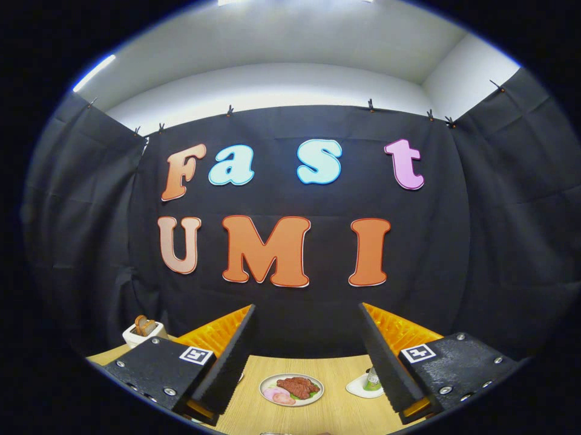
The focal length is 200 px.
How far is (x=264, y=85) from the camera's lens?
125.7cm

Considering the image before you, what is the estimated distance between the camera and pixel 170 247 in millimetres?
906

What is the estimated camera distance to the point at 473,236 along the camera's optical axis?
636mm

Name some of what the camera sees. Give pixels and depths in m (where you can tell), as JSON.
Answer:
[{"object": "black cloth wall", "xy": [461, 241], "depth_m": 0.660}, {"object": "small greenish bottle", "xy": [373, 379]}, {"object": "white container", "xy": [144, 332]}, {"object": "wooden table", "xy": [339, 411]}]

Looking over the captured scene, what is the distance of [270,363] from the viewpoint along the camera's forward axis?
0.573 metres

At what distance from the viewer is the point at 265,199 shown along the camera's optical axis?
0.844 m

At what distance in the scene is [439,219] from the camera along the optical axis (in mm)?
711

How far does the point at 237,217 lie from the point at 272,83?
1.314 meters

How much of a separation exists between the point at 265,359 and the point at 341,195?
0.855 metres

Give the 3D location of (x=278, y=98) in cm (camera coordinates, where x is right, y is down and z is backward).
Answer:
(-11.3, -98.8, -119.4)

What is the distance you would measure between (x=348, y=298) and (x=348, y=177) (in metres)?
0.579

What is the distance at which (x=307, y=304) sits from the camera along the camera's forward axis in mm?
717

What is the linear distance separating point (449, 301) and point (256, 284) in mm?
894

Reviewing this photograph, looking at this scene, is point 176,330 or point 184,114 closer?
point 176,330

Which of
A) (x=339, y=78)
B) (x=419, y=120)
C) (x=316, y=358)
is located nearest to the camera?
(x=316, y=358)

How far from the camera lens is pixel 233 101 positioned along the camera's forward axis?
1.243 m

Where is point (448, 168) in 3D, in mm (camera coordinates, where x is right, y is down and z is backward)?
(798, -306, -748)
